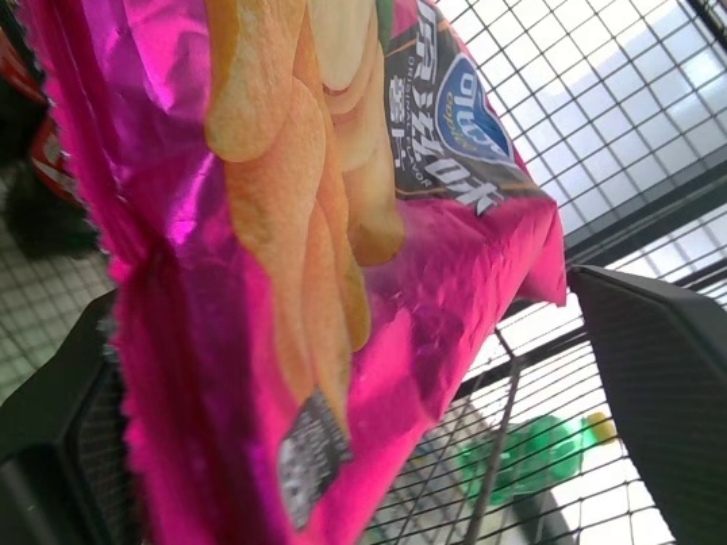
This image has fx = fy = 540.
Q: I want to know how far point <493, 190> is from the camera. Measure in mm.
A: 140 millimetres
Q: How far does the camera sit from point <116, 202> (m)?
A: 0.059 metres
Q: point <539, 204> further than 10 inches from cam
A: No
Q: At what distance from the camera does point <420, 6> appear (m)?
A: 0.148 metres
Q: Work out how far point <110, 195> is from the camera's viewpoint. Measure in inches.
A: 2.3 inches
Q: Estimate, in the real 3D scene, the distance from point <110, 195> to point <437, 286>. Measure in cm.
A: 6.0 centimetres
